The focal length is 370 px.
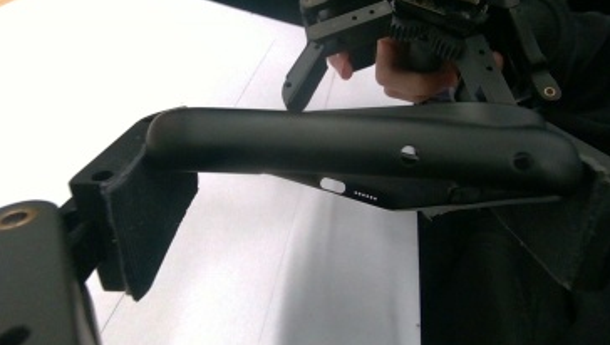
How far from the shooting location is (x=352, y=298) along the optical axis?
269mm

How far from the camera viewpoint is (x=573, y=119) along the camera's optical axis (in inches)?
11.77

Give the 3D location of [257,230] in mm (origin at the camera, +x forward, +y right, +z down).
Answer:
(291, -38, 46)

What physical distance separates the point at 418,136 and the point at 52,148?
330 millimetres

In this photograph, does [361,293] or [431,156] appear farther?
[361,293]

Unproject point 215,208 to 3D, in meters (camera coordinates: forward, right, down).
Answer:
(0.297, -0.072, 0.029)

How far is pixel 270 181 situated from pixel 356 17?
0.551ft

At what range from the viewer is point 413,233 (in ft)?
1.053

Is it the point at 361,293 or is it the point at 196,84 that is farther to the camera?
the point at 196,84

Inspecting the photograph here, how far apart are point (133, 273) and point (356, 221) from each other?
0.252 meters

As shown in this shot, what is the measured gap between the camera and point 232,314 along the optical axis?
244 mm

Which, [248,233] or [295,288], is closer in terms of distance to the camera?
[295,288]

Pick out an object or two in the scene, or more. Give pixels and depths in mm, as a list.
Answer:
- case (362, 156): 71 mm

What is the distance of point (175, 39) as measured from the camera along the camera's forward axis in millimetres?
448

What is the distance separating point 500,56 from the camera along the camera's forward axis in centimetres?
19.6

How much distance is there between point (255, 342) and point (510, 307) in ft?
0.636

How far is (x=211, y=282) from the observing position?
256 mm

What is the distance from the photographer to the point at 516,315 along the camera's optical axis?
10.71 inches
